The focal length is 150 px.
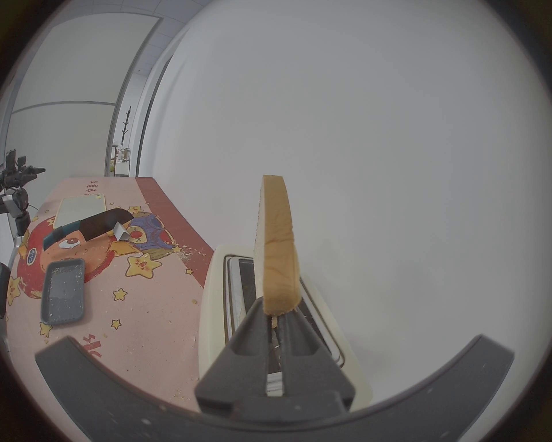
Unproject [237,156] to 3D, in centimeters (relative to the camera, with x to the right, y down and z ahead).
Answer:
(-8.7, -14.7, 32.6)

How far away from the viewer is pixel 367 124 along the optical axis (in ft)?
0.586

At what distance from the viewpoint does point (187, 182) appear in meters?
0.480

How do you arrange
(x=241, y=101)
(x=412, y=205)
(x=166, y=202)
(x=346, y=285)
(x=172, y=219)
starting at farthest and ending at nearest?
(x=166, y=202), (x=172, y=219), (x=241, y=101), (x=346, y=285), (x=412, y=205)

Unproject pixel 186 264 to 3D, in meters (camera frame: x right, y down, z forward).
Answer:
(-0.220, 0.110, 0.329)

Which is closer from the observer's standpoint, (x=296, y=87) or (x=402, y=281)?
(x=402, y=281)

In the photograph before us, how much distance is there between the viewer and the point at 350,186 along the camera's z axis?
0.672ft

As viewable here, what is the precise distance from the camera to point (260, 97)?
278 mm

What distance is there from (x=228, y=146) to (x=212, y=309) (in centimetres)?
35.6

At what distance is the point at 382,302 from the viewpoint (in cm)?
18.4

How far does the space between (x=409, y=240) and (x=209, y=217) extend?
45.0 cm

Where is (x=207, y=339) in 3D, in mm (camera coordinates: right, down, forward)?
(-48, 85, 83)

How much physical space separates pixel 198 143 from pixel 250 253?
43.1cm

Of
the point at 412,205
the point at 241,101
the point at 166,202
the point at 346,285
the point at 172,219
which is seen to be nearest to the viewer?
the point at 412,205

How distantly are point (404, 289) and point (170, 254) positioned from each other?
1.618 ft

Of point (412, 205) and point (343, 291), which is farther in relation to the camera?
point (343, 291)

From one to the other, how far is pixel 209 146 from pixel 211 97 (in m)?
0.184

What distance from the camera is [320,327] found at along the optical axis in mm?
123

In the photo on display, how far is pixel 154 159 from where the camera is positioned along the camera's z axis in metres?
0.760

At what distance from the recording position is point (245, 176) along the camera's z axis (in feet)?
1.040

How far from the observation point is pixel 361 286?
0.203 m

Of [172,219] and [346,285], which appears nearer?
[346,285]

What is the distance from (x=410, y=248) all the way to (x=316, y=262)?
0.147 metres
